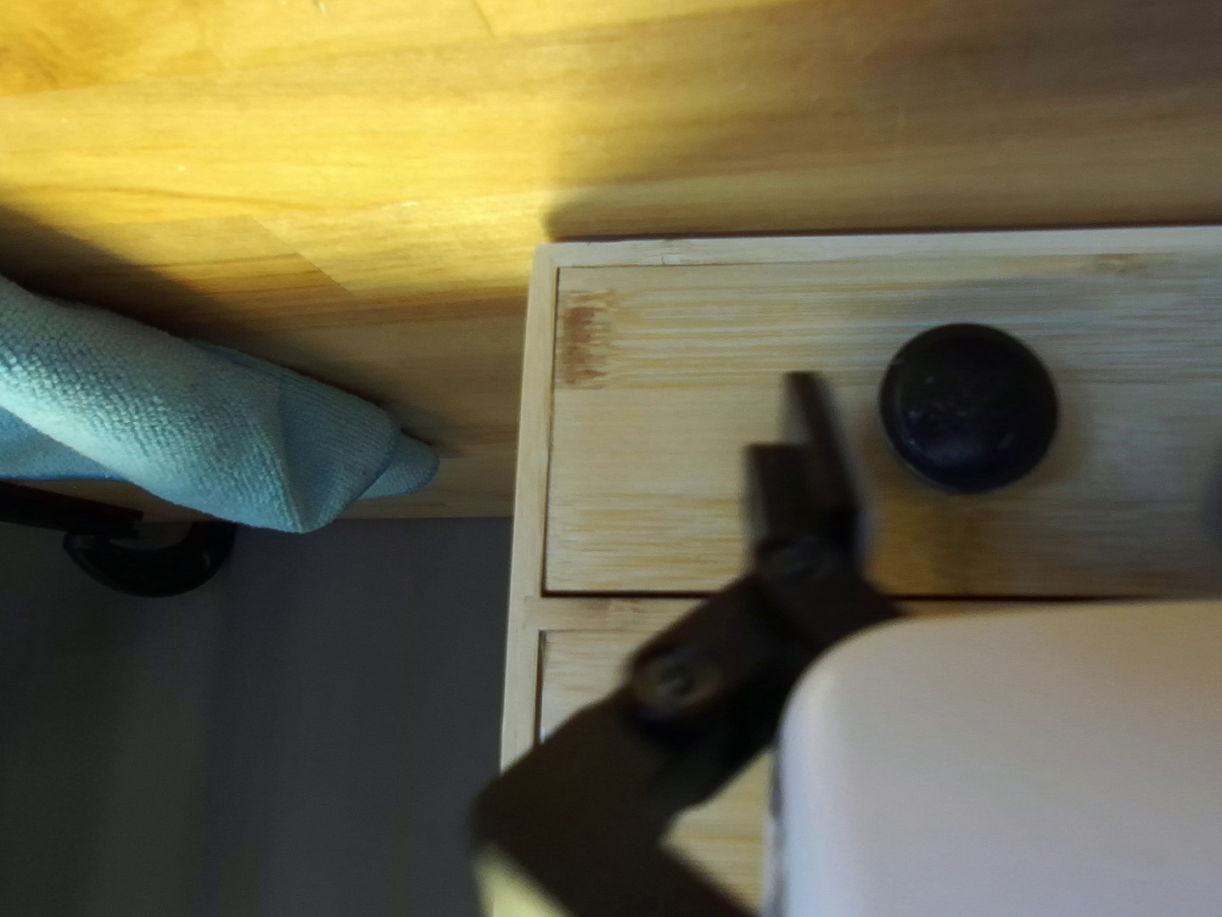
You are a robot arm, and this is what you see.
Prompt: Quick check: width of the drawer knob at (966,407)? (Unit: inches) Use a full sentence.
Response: To grasp the drawer knob at (966,407), the gripper must open about 1.2 in.

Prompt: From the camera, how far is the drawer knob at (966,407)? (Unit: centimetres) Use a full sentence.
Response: The drawer knob at (966,407) has a depth from the camera of 15.8 cm.

